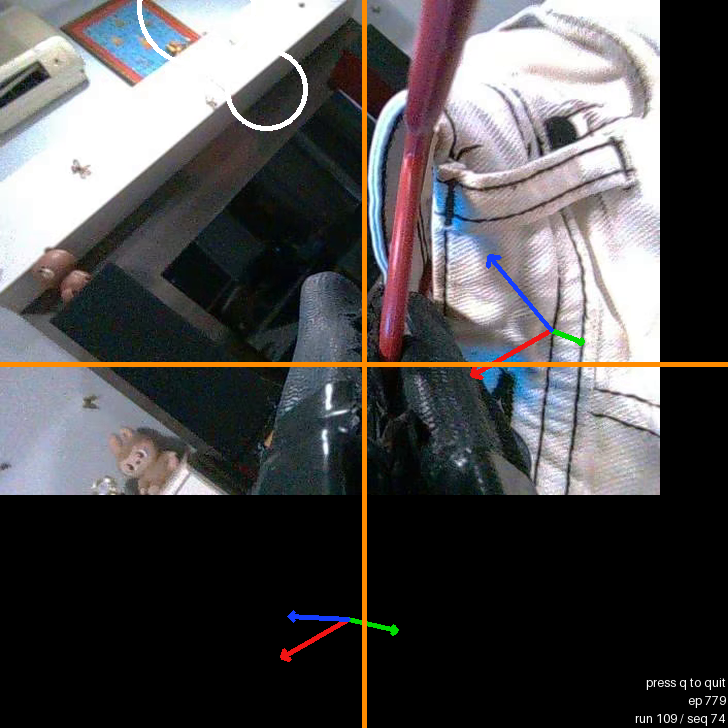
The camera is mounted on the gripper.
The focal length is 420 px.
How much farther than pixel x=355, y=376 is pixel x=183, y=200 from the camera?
Approximately 81.3 centimeters
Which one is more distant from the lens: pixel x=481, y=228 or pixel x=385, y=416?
Pixel x=481, y=228
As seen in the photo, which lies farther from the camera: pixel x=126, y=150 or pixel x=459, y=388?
Pixel x=126, y=150
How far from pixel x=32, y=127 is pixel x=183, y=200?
Approximately 32.6 centimeters
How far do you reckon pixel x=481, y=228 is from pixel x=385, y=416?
Approximately 5.9 centimeters
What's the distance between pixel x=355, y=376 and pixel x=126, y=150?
Approximately 87.1 centimeters
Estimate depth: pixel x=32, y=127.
Approximately 83.6 centimeters
